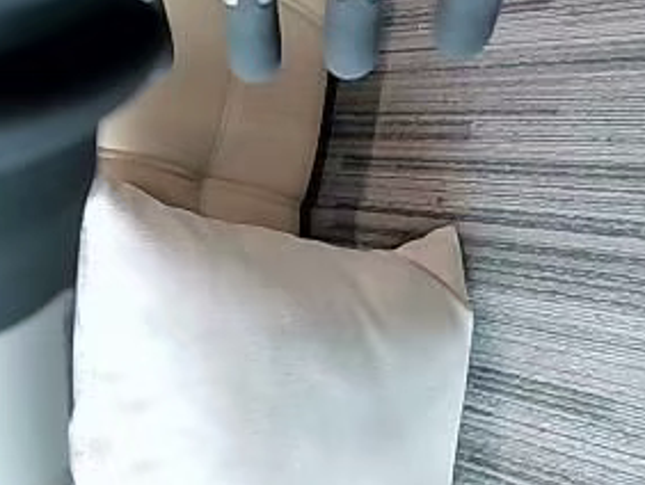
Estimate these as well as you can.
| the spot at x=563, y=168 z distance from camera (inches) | 27 |
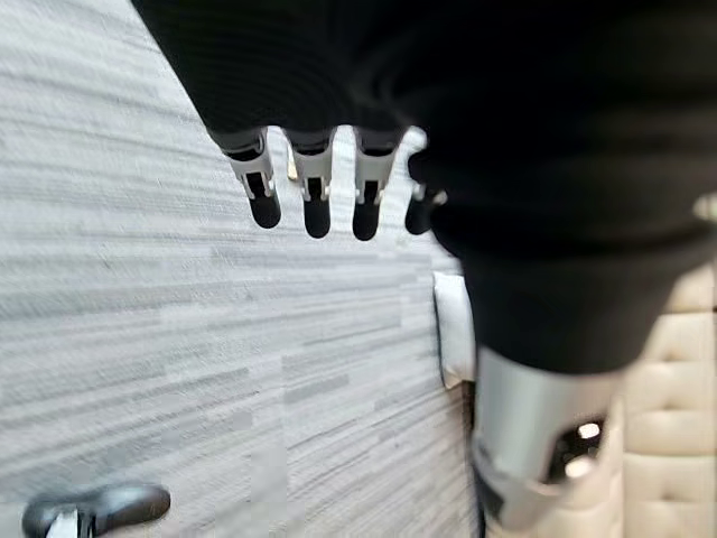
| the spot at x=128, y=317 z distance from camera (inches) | 23 |
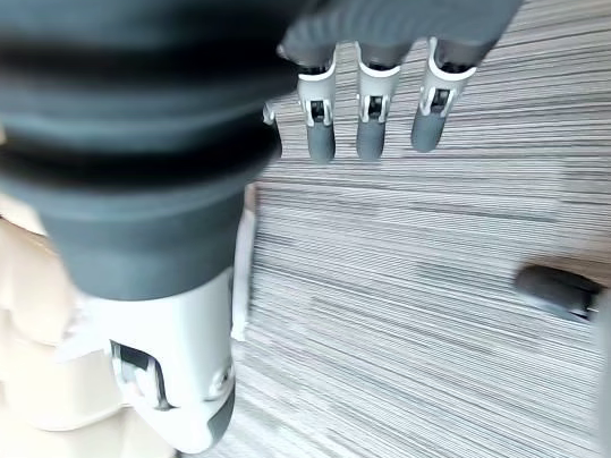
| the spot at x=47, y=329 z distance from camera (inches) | 31 |
